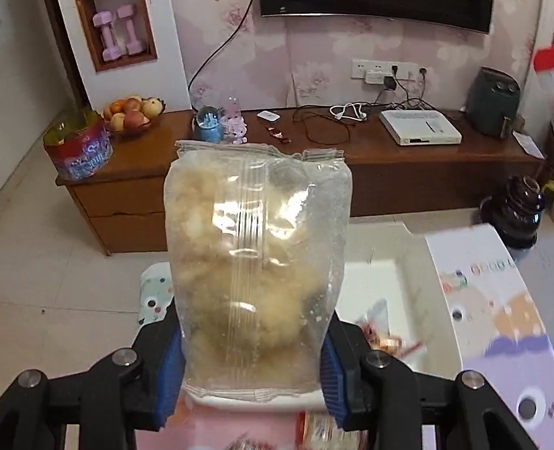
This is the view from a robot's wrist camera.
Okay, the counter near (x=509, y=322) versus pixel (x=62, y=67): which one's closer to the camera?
The counter near (x=509, y=322)
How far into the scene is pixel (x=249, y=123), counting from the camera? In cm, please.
137.2 centimetres
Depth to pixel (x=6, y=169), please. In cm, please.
168.2 centimetres
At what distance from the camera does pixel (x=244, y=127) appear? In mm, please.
1290 millimetres
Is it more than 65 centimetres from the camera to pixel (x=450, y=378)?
Nope
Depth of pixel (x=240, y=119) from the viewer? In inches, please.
51.2 inches
